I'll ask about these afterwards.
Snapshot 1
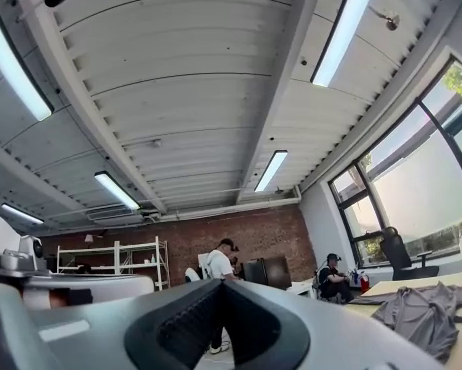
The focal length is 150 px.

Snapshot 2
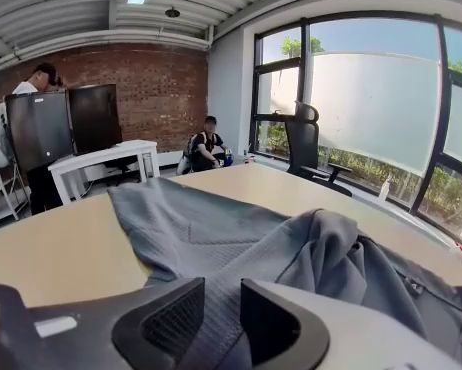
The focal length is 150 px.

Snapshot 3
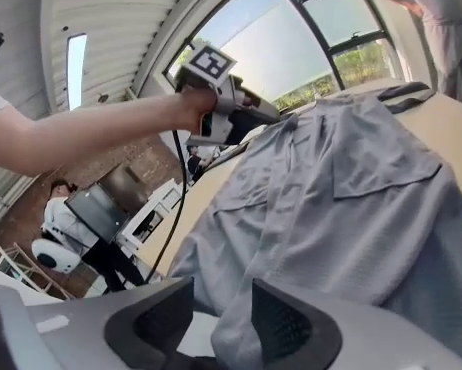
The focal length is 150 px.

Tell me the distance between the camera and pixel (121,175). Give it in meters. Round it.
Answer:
1.3
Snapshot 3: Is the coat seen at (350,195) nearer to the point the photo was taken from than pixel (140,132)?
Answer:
Yes.
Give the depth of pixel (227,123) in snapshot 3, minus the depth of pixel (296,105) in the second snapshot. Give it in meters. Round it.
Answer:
-1.0
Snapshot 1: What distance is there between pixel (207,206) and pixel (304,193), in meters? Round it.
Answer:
2.7
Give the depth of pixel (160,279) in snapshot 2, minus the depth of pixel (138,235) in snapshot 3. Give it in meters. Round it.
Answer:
-2.3
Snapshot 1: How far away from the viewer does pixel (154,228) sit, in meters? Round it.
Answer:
3.5
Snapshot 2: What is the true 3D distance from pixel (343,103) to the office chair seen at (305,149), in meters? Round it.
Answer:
1.0
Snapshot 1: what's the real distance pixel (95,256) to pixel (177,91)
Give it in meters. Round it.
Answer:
4.2
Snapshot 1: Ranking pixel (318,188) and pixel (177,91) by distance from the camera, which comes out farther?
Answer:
pixel (318,188)
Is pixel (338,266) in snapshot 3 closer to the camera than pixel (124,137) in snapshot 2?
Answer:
Yes.
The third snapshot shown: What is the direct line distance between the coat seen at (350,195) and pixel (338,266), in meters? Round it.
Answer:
0.1
